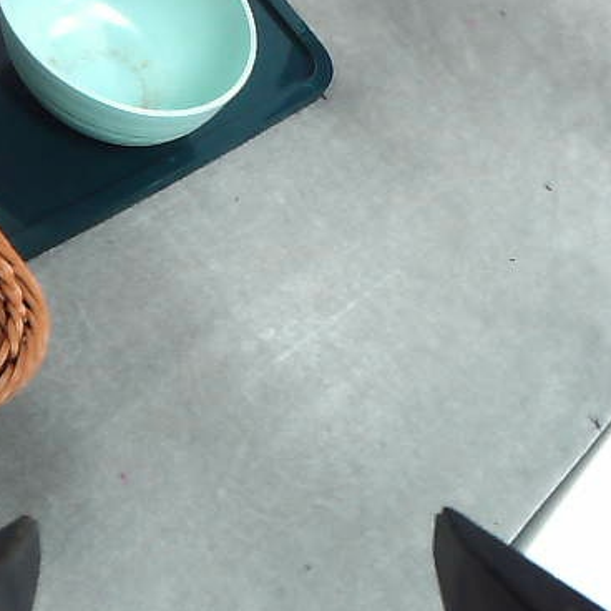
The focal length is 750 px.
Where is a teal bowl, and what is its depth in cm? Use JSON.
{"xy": [133, 45], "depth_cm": 40.4}
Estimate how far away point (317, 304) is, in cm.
39.5
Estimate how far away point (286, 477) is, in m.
0.352
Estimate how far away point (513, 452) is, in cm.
40.8
